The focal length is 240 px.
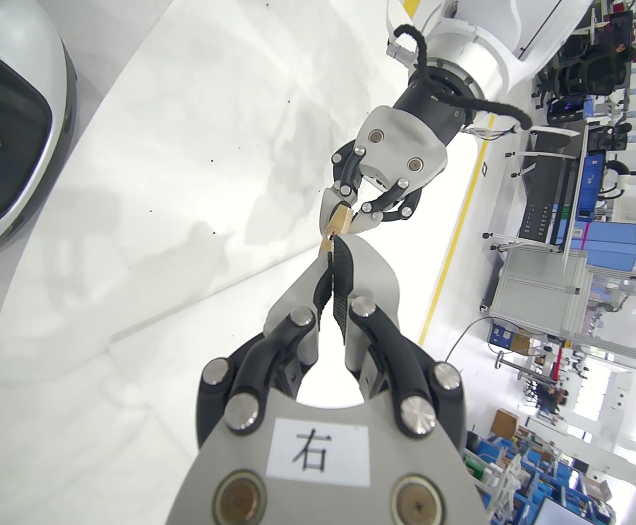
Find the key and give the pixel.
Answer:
(327,244)

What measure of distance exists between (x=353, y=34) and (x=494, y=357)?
4.579 meters

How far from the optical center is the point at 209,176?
238 millimetres

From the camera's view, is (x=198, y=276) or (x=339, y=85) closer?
(x=198, y=276)

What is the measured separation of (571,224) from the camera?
212.4 cm

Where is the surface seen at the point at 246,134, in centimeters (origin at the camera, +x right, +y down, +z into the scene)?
(-8.5, -12.6, 25.4)

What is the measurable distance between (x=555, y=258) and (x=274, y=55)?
3480 mm

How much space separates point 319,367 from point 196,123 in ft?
1.143

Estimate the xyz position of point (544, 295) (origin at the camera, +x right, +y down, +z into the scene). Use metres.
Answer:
(2.394, 0.494, 2.469)

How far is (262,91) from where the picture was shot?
25.7cm

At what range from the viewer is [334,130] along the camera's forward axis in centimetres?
32.0

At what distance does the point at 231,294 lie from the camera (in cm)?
26.3

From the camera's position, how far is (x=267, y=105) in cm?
26.3

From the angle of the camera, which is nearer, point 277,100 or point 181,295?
point 181,295

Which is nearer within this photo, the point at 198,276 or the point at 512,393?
the point at 198,276

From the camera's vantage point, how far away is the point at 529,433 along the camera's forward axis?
5015 millimetres

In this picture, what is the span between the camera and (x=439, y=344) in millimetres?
2230

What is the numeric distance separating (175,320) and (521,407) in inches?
327.25
